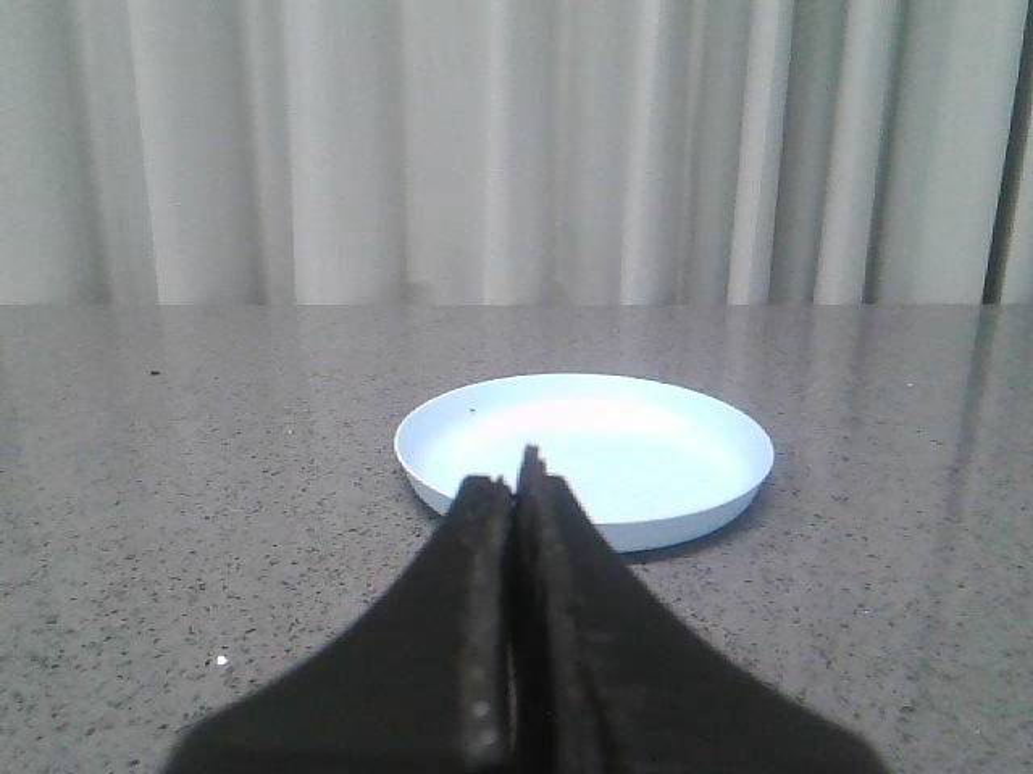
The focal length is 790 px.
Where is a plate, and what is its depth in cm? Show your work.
Position in the image: (585, 457)
Edge pixels: (404, 420), (758, 491)
Size in the image = √((758 - 404)² + (491 - 420)²) = 361 px
Actual size ≈ 18.0 cm
Distance from the camera = focal length · actual size / size in the image = 790 · 18.0 / 361 = 39.4 cm
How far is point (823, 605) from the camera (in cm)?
29.1
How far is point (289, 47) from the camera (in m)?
0.693
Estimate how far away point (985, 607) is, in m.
0.289
